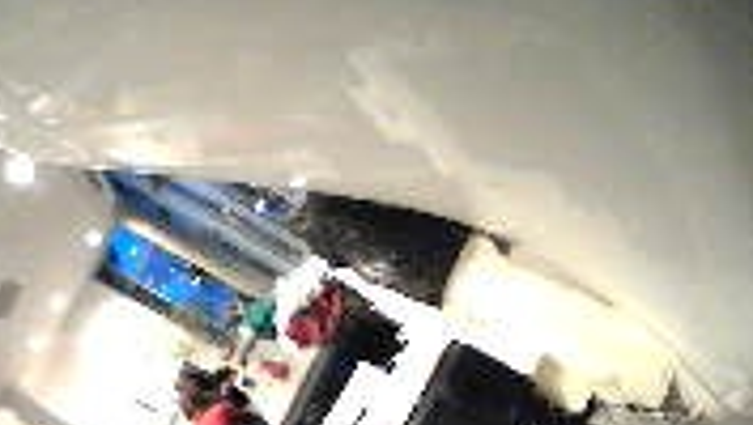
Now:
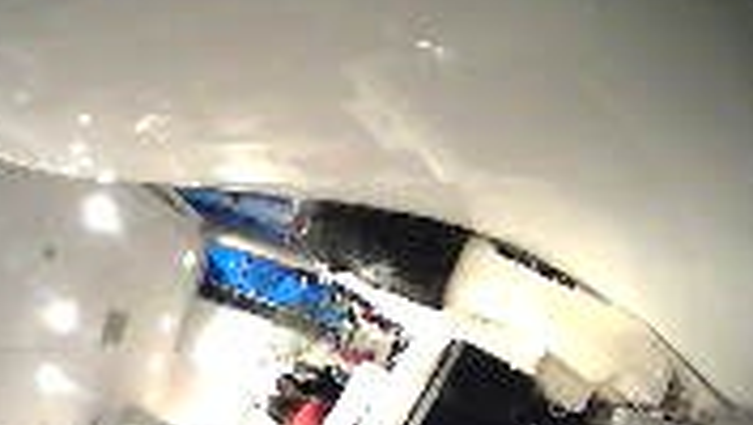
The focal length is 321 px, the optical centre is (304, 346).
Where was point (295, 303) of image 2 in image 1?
[188, 301]
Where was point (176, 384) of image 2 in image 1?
[57, 369]
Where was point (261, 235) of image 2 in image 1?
[174, 226]
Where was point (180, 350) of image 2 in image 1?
[66, 334]
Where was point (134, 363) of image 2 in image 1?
[18, 341]
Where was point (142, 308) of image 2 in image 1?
[37, 283]
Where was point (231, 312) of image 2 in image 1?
[123, 301]
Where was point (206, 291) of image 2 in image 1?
[104, 275]
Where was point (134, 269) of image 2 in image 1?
[36, 240]
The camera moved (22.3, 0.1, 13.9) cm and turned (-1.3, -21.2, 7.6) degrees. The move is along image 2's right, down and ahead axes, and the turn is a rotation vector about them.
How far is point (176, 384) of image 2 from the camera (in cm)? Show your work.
Same point in image 1: (57, 369)
Lens distortion: too large to triangulate
Estimated depth ≈ 589.5 cm
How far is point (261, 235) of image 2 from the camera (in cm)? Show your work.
Same point in image 1: (174, 226)
Lens distortion: too large to triangulate
Estimated depth ≈ 573.3 cm
